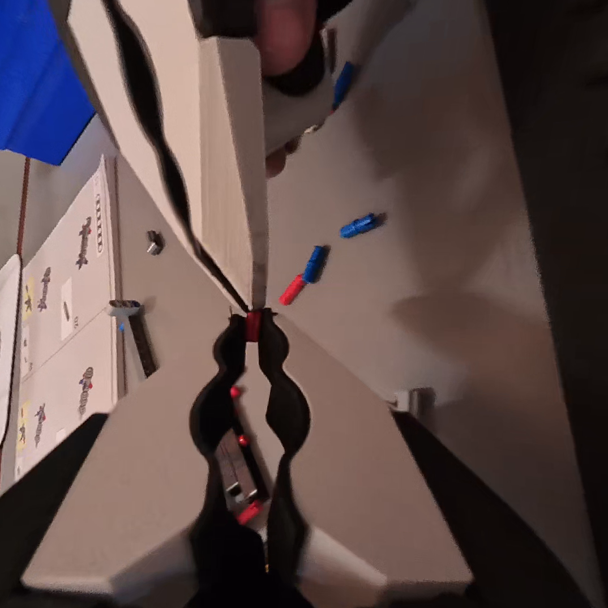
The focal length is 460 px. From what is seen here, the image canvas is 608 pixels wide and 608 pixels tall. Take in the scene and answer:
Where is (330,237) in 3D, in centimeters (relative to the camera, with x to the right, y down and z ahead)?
(0.9, -2.6, 20.2)

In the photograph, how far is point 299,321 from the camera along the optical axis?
20.1cm

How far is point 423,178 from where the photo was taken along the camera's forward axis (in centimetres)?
18.0

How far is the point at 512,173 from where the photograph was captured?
16.0 cm

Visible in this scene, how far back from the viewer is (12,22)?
13.36 inches

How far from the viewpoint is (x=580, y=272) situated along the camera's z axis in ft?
0.398

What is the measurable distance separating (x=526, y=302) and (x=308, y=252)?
0.302ft

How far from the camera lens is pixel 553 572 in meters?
0.065

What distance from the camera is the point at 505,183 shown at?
6.29 inches

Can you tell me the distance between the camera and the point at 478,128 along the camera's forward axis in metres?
0.172

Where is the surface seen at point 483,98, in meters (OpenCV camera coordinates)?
(0.058, -0.066, 0.174)

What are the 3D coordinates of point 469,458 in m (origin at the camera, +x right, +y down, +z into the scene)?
(0.050, 0.049, 0.141)

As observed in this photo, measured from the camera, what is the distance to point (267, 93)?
0.132 metres

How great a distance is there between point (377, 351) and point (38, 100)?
391 millimetres
